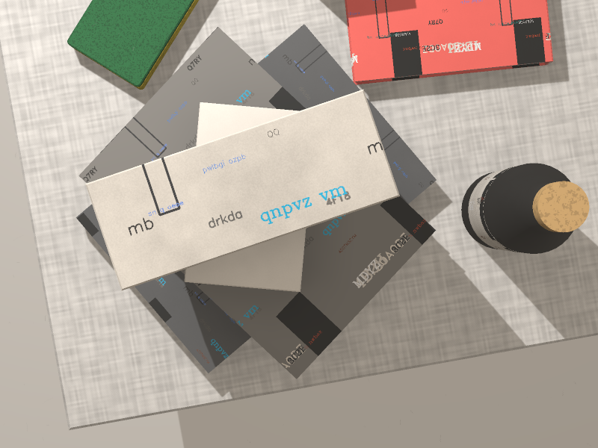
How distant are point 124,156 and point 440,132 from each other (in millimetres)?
242

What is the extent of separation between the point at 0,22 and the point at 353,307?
0.348 metres

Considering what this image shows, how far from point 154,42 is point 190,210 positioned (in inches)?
12.31

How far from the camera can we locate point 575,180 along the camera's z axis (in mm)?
966

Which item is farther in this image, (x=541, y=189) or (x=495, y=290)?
(x=495, y=290)

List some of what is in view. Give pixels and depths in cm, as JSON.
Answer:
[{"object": "box", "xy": [242, 190], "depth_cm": 66.0}]

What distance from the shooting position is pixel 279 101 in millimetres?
921

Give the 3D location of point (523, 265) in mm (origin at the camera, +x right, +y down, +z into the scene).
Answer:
(173, 32, 966)

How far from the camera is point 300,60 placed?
3.087ft

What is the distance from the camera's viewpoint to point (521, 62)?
94.2cm

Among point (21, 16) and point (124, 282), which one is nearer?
point (124, 282)

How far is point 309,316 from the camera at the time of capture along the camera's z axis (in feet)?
3.023

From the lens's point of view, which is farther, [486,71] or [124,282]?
[486,71]

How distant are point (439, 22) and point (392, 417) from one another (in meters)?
0.742

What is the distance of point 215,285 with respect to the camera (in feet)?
3.023

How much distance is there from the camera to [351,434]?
1572 mm

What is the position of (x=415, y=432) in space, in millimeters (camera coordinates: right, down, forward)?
(146, 261, 1572)

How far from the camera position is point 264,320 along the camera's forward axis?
92.1 cm
